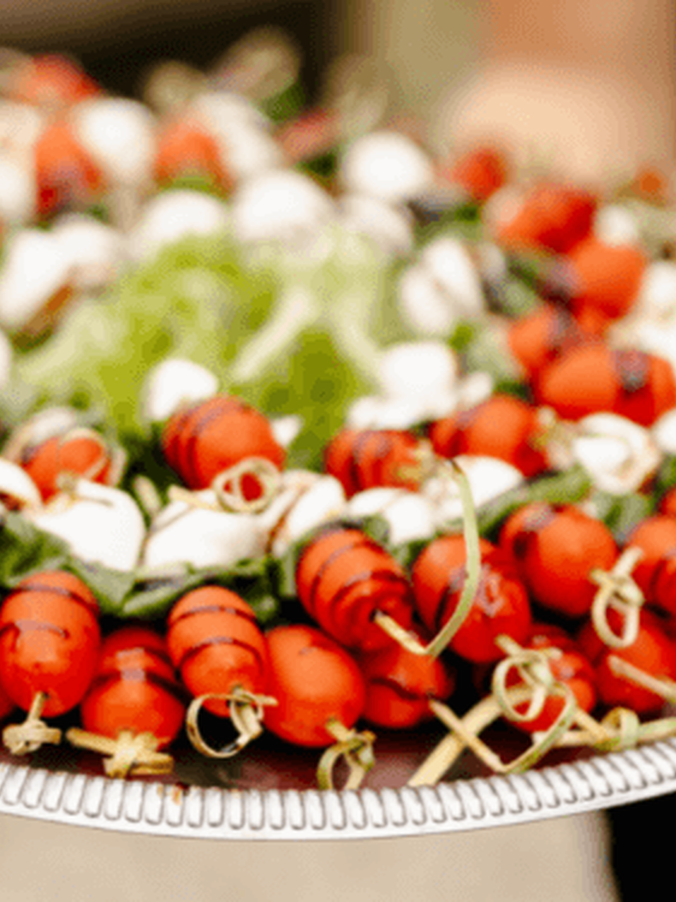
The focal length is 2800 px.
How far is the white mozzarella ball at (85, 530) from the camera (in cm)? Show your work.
Edge pixels: (25, 512), (142, 548)
True span ≈ 2.9 cm
Span in the image = √((142 − 25)² + (548 − 512)²) = 122 px
Distance from the camera = focal length × true span ÷ span in the image = 2800 × 2.9 ÷ 122 = 66.6 cm
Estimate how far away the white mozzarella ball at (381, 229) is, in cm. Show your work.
Edge pixels: (341, 200), (413, 244)
True span ≈ 2.5 cm
Span in the image = √((413 − 341)² + (244 − 200)²) = 84 px
Distance from the camera = focal length × true span ÷ span in the image = 2800 × 2.5 ÷ 84 = 83.3 cm
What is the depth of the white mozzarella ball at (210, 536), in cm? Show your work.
Edge pixels: (146, 538), (266, 538)
True span ≈ 2.9 cm
Span in the image = 266 − 146 = 120 px
Distance from the camera = focal length × true span ÷ span in the image = 2800 × 2.9 ÷ 120 = 67.7 cm
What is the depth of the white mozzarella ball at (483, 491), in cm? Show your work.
Edge pixels: (433, 516), (517, 469)
True span ≈ 2.4 cm
Span in the image = √((517 − 433)² + (516 − 469)²) = 96 px
Distance from the camera = focal length × true span ÷ span in the image = 2800 × 2.4 ÷ 96 = 70.0 cm
